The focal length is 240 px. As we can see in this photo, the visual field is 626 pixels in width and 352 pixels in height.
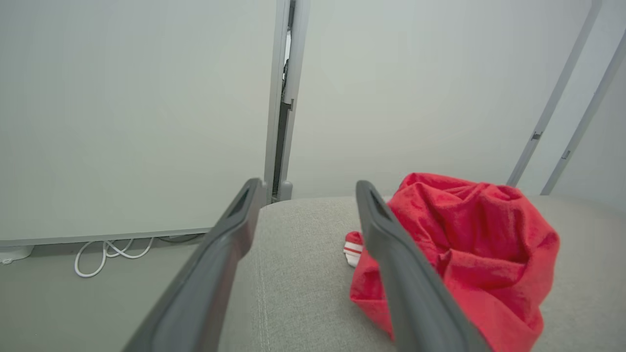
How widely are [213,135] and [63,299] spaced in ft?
1.826

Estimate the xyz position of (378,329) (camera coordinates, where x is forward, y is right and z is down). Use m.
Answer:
(0.238, 0.068, 0.157)

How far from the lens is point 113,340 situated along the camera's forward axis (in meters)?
0.504

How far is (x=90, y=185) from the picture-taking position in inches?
23.69

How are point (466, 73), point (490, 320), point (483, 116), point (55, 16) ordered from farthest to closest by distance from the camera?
point (483, 116), point (466, 73), point (55, 16), point (490, 320)

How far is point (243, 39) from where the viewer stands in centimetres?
56.5

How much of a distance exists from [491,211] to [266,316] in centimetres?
25.0

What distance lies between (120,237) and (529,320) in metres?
0.897

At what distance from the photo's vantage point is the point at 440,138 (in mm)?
880

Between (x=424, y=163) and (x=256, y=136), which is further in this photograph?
(x=424, y=163)

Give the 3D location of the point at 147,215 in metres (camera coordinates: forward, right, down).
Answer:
(0.686, -0.477, 0.120)

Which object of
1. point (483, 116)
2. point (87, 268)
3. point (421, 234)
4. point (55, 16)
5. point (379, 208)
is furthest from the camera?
point (483, 116)

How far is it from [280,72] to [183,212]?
0.500 metres

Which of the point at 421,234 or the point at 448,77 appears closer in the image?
the point at 421,234

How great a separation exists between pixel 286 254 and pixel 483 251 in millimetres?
233

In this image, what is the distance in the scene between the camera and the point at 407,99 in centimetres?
76.7

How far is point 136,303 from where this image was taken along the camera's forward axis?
591mm

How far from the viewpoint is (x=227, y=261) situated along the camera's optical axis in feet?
0.231

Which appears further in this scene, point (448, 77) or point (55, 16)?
point (448, 77)

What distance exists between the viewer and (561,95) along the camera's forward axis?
937mm

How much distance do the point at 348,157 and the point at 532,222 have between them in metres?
0.630

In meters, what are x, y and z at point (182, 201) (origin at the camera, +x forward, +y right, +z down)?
(0.699, -0.378, 0.080)

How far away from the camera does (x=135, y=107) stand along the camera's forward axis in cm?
55.9
